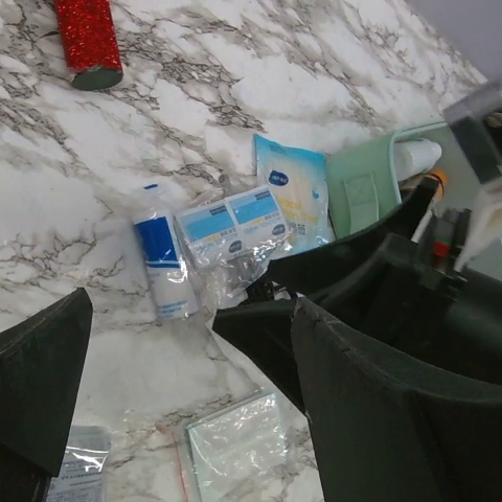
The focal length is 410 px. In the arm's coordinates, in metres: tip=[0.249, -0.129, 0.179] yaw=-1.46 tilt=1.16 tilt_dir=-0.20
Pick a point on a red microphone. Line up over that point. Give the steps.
Red microphone: at (87, 37)
Going straight down, the gripper lands at: (57, 320)
Offset right in the picture ≈ -0.002 m
Offset up in the picture ≈ 0.195 m
Picture right, in the arm's axes = (cos(yaw), sin(yaw)) = (cos(-1.46), sin(-1.46)) = (0.111, -0.994)
Picture up, in the arm's axes = (-sin(yaw), cos(yaw)) = (0.994, 0.111)
Move = offset right × picture right + offset up × picture up = -0.002 × (0.111, -0.994) + 0.195 × (0.994, 0.111) = (0.194, 0.024) m
Target = tip + move = (0.249, -0.129) + (0.194, 0.024) = (0.443, -0.105) m
Distance to move = √(0.194² + 0.024²) = 0.195 m
Lined up to begin with (within 0.02 m)? 0.195 ≥ 0.02, so no
